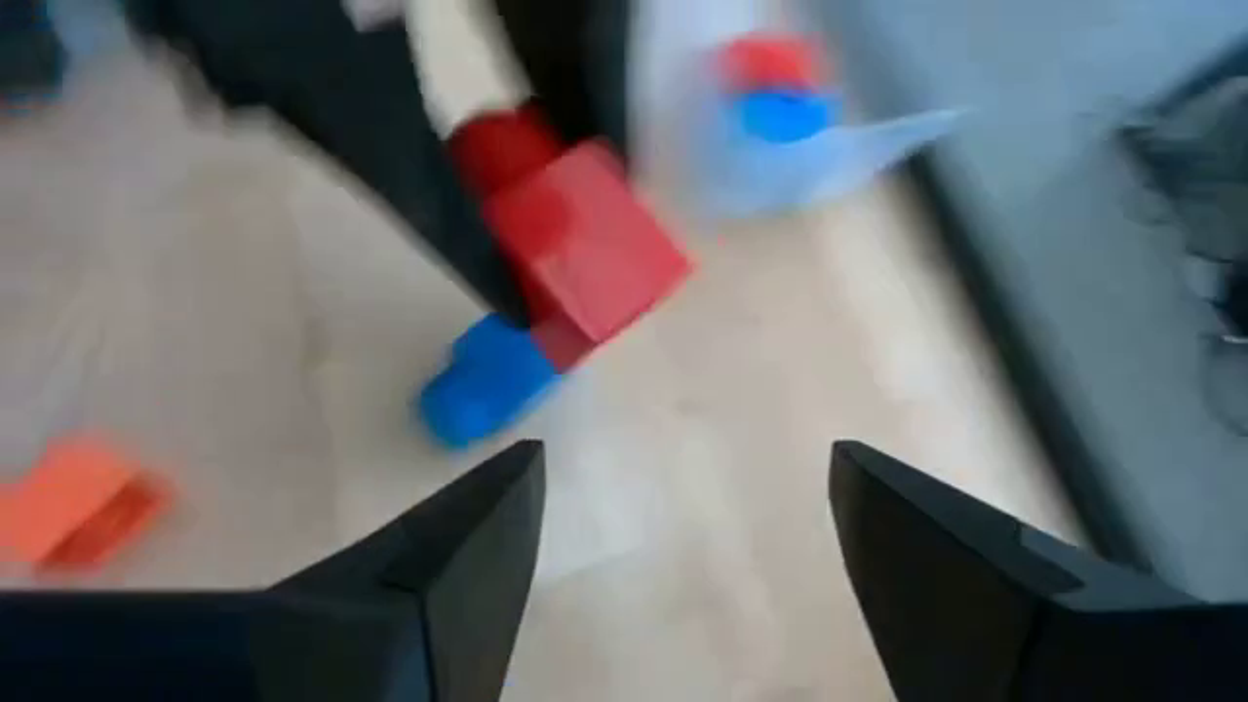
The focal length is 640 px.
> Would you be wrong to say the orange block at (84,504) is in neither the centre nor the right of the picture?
no
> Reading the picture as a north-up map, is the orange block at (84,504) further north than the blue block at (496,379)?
no
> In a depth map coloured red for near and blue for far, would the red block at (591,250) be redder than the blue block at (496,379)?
yes
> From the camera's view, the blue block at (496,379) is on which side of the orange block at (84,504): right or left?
right
